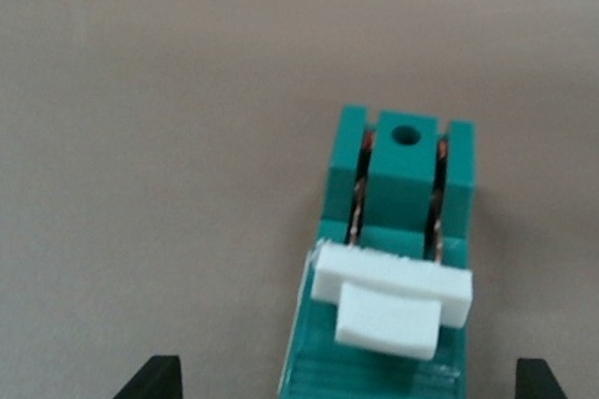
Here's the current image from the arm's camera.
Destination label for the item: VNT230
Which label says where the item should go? VNT230
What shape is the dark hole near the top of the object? Round
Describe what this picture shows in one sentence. A teal knife switch with a white handle and copper-coloured metal strips lies on a plain greyish-brown surface, with two dark gripper fingertips at the bottom of the view.
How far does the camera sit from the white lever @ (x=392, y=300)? 132 mm
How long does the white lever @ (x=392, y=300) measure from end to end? 37 mm
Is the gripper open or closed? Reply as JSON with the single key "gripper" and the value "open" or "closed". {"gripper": "open"}
